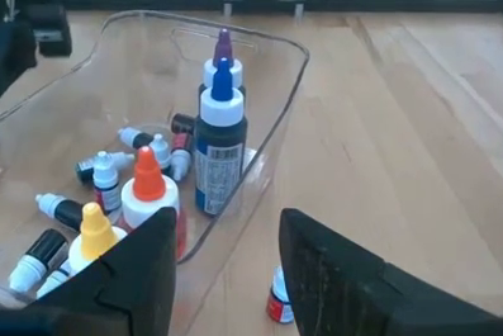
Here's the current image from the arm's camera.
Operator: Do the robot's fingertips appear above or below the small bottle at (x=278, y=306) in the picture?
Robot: above
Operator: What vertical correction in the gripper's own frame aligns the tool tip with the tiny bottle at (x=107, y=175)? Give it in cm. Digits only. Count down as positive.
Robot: 6.0
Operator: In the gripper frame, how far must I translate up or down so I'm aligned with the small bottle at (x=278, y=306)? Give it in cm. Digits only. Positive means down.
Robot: 10.4
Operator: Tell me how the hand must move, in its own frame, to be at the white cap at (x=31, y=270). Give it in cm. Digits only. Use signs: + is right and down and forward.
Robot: -11.1, 9.5, 11.8
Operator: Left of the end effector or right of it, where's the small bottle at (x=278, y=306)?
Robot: right
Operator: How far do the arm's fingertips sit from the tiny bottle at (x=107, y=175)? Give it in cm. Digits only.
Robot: 21.2
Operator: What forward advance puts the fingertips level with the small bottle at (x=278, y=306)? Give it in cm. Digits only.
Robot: 9.7
